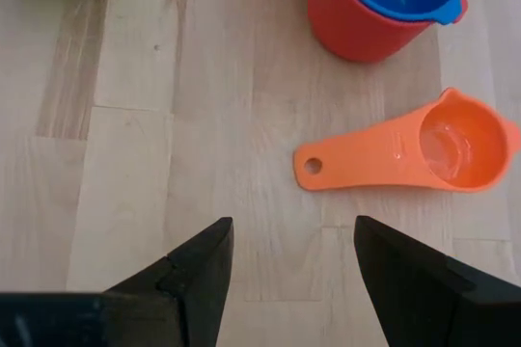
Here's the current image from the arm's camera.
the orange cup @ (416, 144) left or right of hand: Right.
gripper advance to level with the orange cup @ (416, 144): 3.2in.
